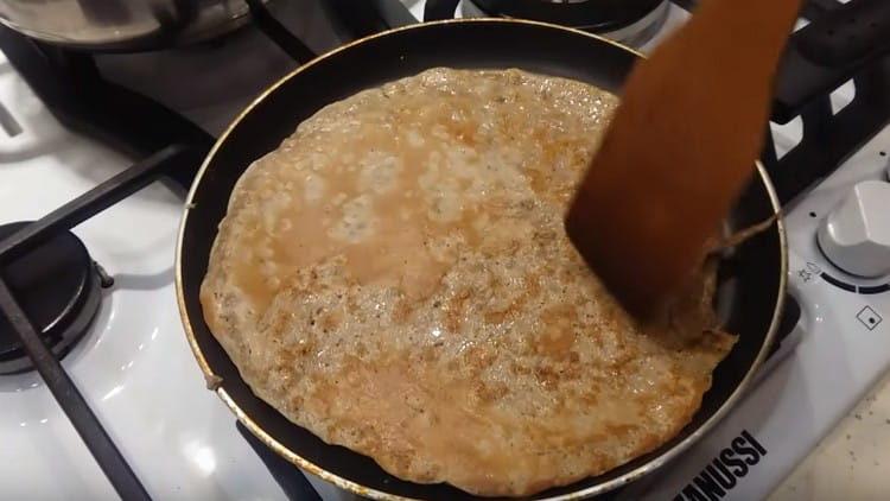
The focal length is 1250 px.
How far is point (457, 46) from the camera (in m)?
0.58
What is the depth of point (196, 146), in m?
0.55
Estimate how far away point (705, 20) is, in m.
0.40
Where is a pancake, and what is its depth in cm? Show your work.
Pixel: (447, 287)
Opposite edges: (248, 173), (685, 420)
Span in the image = √((685 − 248)² + (420 − 173)²) = 502 px
Physical span ≈ 20.0 cm
Depth = focal length × physical span / span in the image = 1250 × 20.0 / 502 = 49.8 cm
